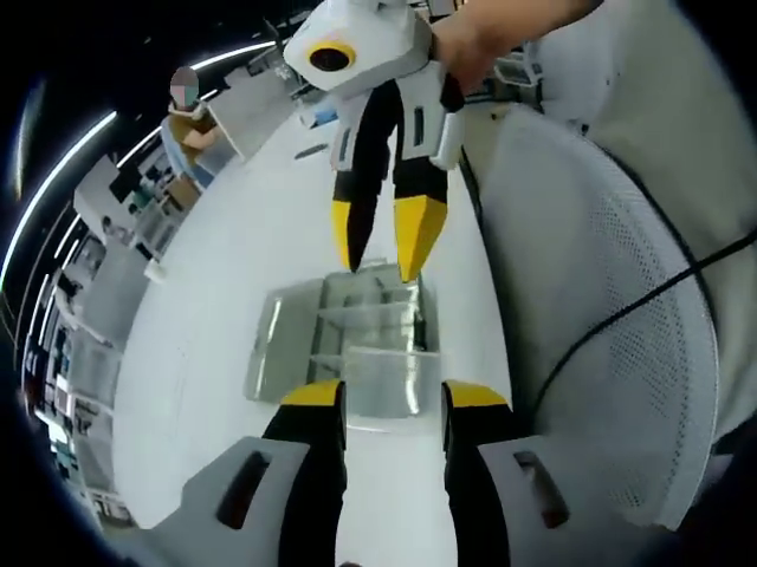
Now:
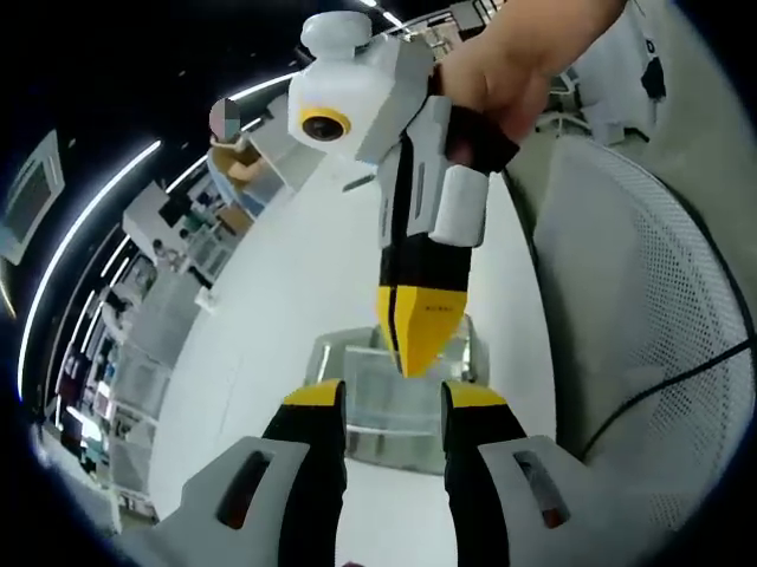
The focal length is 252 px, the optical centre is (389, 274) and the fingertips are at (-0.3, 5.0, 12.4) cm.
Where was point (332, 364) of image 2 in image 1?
[284, 319]
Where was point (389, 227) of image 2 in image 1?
[350, 155]
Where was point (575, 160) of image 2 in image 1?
[523, 133]
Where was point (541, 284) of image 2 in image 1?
[488, 251]
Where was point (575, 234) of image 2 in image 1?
[521, 202]
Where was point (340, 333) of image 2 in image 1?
[291, 287]
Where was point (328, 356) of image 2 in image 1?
[279, 311]
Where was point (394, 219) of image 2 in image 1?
[356, 148]
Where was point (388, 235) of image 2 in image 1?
[349, 162]
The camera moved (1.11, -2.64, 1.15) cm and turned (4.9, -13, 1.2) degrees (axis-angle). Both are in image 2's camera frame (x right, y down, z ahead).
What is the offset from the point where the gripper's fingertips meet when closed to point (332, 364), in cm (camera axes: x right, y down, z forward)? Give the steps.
Match in image 1: (284, 319)
Lens distortion: too large to triangulate
Depth ~ 32.8 cm
Right of the camera ~ -7.9 cm
Down from the camera ~ 12.6 cm
Offset = (right, down, depth) - fingertips = (-7.9, 12.6, 32.8) - (-0.3, 5.0, 12.4) = (-7.6, 7.6, 20.4) cm
Between the fingers? no
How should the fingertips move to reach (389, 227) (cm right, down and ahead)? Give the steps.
Match in image 1: (350, 155)
Lens distortion: too large to triangulate
Depth ~ 14.7 cm
Right of the camera = (x - centre x) * depth / focal length = (389 - 389) * 14.7 / 252 = 0.0 cm
Down from the camera = (y - centre y) * depth / focal length = (227 - 274) * 14.7 / 252 = -2.7 cm
Offset = (right, down, depth) - fingertips = (0.0, -2.7, 14.7) - (-0.3, 5.0, 12.4) = (0.3, -7.7, 2.3) cm
Between the fingers? no
